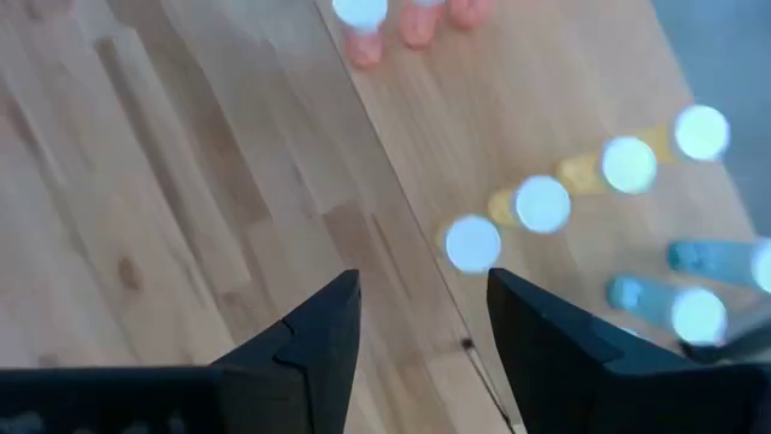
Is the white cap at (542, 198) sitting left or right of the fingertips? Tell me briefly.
Relative to the end effector, the white cap at (542, 198) falls on the right.
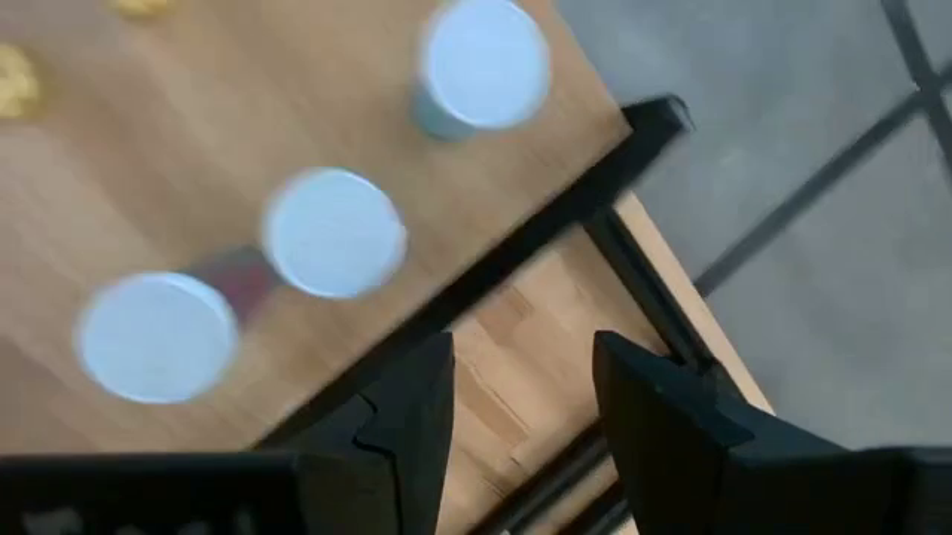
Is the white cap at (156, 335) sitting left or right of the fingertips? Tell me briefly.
Relative to the end effector, the white cap at (156, 335) falls on the left.
